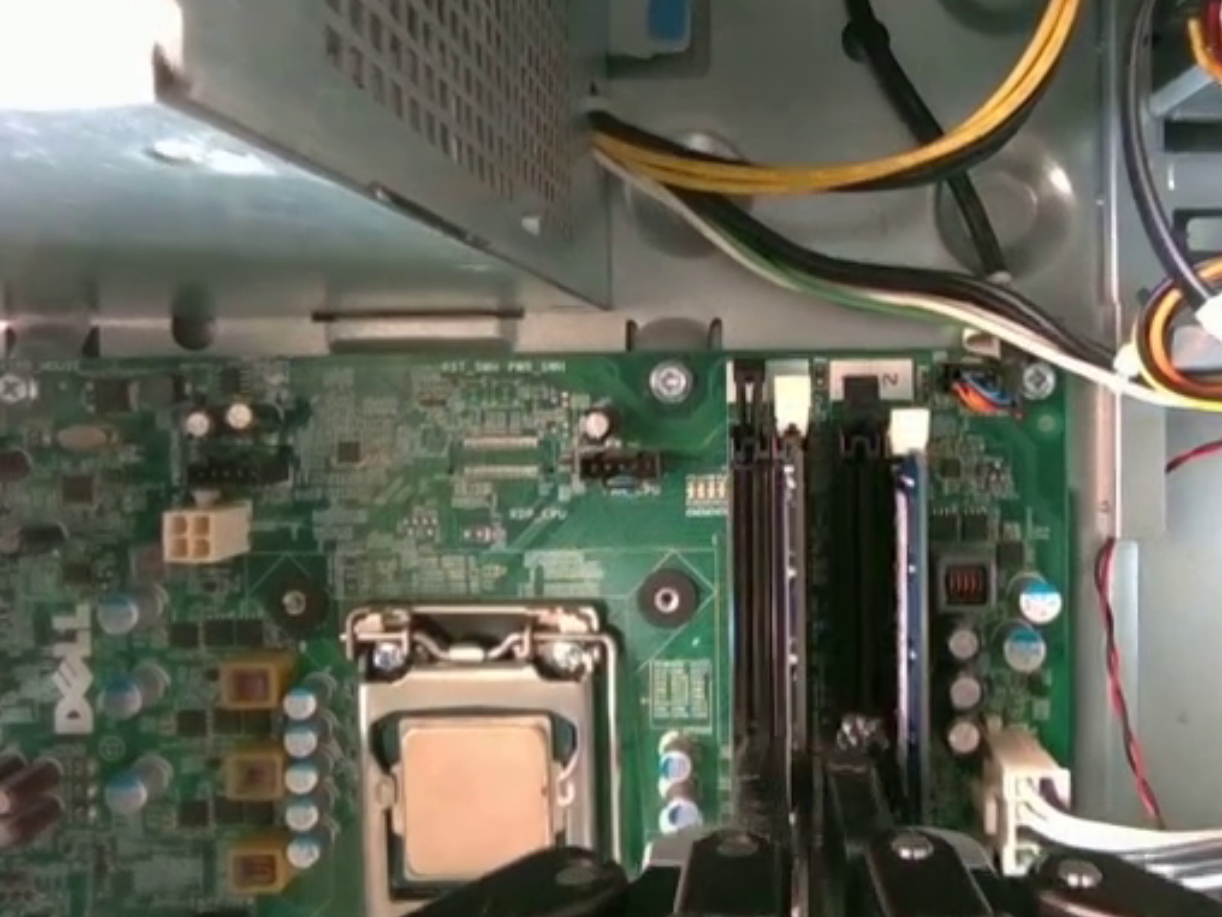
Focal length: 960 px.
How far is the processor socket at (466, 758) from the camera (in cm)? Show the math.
Real size: about 5.0 cm
Opposite edges: (362, 767), (618, 747)
Apparent size = sqrt((618 - 362)^2 + (767 - 747)^2) = 257 px
Depth = focal length * real size / apparent size = 960 * 5.0 / 257 = 18.7 cm
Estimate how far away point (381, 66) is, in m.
0.078
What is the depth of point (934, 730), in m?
0.181
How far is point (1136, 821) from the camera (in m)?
0.199
